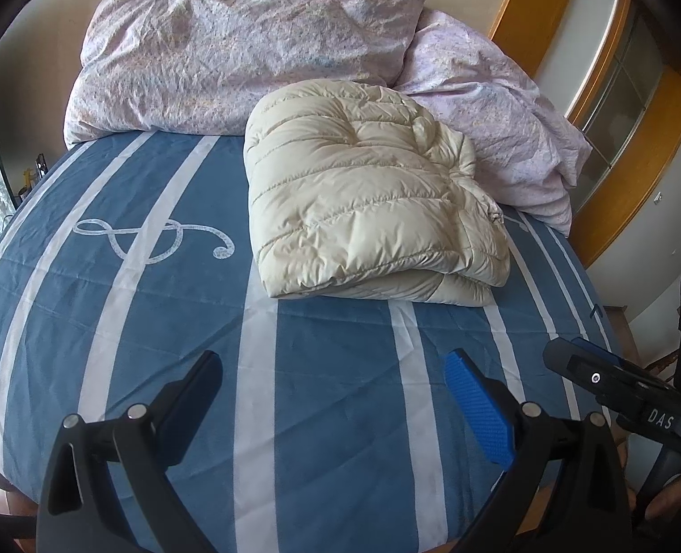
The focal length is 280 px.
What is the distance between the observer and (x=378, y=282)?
0.226m

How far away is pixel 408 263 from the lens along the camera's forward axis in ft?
0.662

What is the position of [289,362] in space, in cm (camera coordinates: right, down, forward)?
(-3.8, 6.5, 19.9)

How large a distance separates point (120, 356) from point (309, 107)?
29.9 centimetres

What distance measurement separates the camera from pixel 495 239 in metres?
0.242

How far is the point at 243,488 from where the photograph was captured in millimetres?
132

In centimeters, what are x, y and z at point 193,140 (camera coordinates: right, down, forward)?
(-23.3, -21.9, 35.7)

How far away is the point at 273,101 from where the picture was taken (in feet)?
0.904

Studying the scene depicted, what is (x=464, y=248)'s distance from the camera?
225mm

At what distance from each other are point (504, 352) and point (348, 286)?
20.4 centimetres

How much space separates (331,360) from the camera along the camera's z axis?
0.210 m

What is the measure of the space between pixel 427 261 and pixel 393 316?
0.236 feet

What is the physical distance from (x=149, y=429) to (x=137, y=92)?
0.504 metres

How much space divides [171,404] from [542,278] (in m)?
0.526

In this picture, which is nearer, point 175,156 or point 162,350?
point 162,350

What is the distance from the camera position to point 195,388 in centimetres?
8.0

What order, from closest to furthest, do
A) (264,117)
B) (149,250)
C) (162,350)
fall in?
(162,350) < (149,250) < (264,117)

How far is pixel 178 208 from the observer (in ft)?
0.855

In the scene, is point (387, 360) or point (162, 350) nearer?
point (162, 350)

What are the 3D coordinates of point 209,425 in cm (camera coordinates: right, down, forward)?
(-8.8, 10.1, 15.2)

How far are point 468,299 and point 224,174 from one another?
1.081ft

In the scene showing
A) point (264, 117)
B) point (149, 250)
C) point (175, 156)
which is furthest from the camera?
point (175, 156)

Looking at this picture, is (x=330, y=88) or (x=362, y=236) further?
(x=330, y=88)
